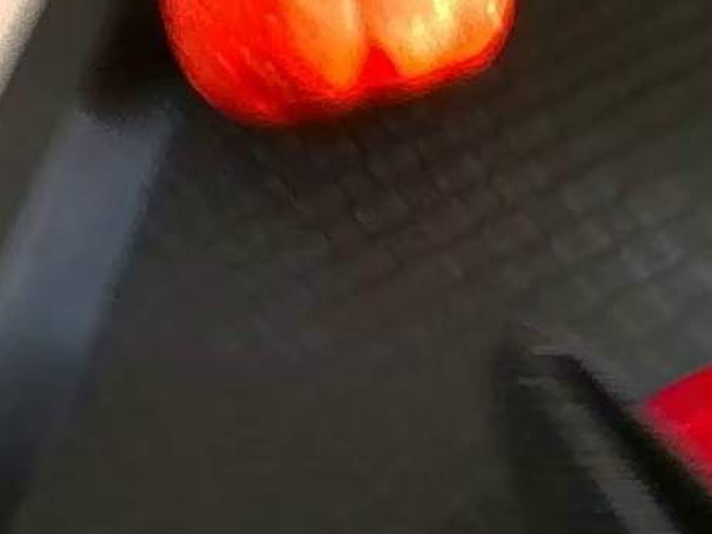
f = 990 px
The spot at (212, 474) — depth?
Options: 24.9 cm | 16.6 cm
24.9 cm
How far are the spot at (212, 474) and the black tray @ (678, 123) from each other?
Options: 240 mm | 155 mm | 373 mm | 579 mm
155 mm
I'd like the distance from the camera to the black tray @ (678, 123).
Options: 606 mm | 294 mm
294 mm
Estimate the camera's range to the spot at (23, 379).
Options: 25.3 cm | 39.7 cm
25.3 cm
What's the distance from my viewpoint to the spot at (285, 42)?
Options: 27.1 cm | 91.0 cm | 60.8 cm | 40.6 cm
27.1 cm
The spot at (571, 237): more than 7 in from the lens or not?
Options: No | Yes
Yes
